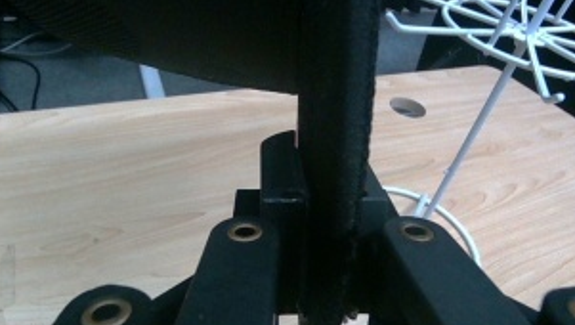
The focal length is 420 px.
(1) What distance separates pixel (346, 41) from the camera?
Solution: 6.4cm.
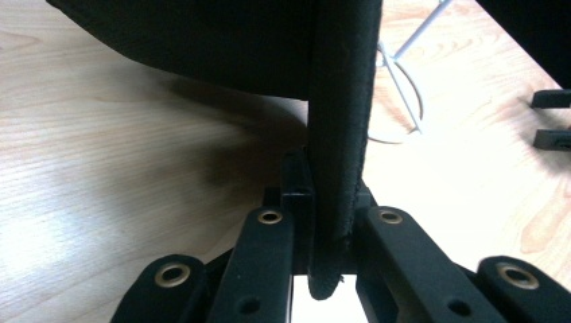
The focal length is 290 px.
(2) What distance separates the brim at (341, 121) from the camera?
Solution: 6.6cm.
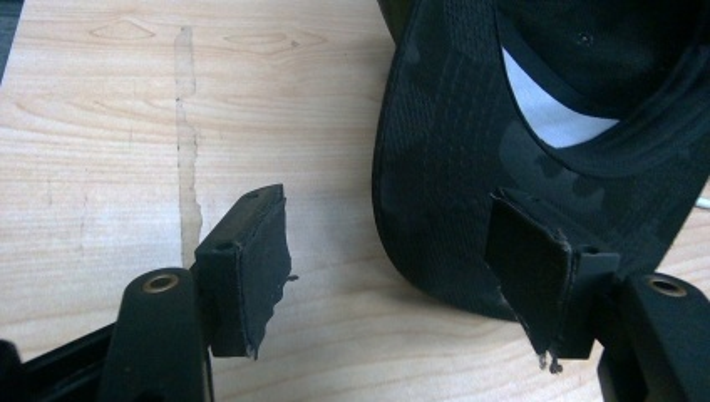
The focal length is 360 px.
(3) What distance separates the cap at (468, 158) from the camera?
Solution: 12.7cm.
